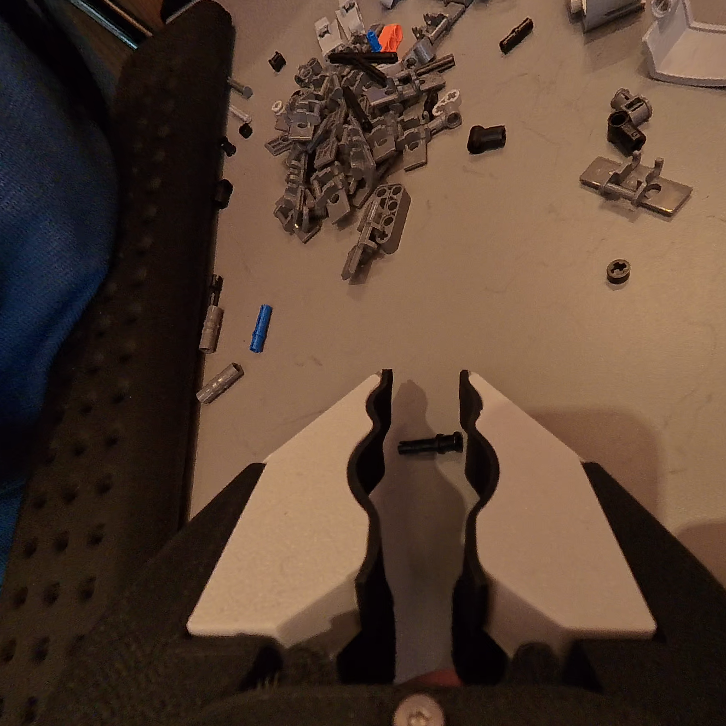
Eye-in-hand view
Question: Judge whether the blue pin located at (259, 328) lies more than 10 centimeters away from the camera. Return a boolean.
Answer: true

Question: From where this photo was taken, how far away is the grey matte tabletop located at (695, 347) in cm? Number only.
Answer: 12.6

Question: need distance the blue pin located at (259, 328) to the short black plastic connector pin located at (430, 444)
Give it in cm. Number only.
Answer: 11.0

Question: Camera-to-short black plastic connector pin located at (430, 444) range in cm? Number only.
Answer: 15.4

